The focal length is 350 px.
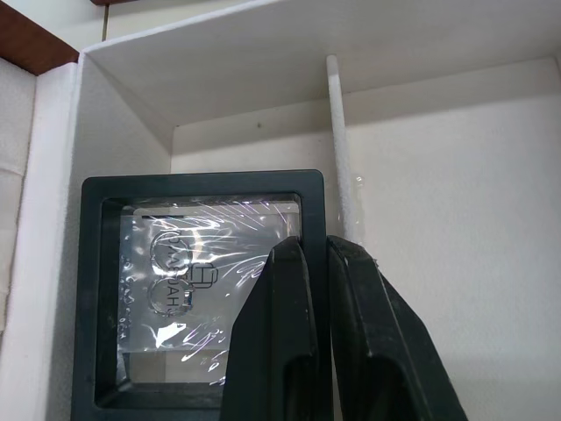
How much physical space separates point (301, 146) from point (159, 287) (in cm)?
7.5

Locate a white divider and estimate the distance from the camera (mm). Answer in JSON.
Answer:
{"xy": [344, 176], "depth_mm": 109}

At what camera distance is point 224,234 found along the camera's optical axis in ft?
0.336

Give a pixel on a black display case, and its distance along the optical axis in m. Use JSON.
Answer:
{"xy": [194, 288], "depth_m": 0.100}

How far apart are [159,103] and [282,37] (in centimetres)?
6.1

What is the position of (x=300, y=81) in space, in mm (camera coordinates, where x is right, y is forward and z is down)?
(7, 131, -48)

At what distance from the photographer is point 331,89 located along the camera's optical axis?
0.110 m

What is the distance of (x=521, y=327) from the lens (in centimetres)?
11.2

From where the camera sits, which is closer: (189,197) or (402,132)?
(189,197)

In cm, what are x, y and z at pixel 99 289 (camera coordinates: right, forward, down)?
(-4.9, 9.3, 2.2)

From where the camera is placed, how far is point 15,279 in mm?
107

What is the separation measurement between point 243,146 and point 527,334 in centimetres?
12.1

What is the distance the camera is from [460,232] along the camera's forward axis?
12.2 centimetres

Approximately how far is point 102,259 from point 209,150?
6.8cm

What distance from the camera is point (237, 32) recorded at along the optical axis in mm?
106

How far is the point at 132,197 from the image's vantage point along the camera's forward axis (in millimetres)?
99

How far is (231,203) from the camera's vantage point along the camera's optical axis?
0.104 m

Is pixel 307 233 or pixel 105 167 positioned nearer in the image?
pixel 307 233

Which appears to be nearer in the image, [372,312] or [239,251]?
[372,312]
